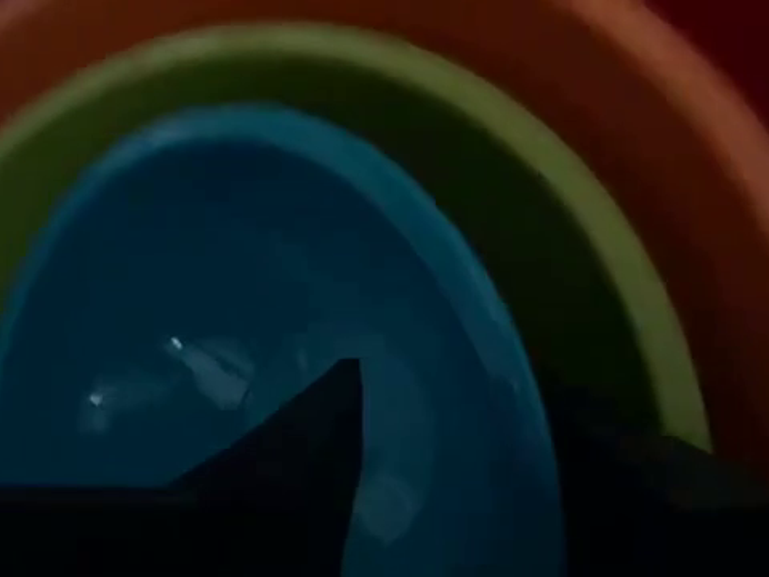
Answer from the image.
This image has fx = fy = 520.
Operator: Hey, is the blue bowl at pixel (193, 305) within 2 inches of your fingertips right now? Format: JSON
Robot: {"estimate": false}
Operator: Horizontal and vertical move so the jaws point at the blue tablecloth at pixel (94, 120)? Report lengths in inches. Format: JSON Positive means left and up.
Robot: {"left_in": null, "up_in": null}
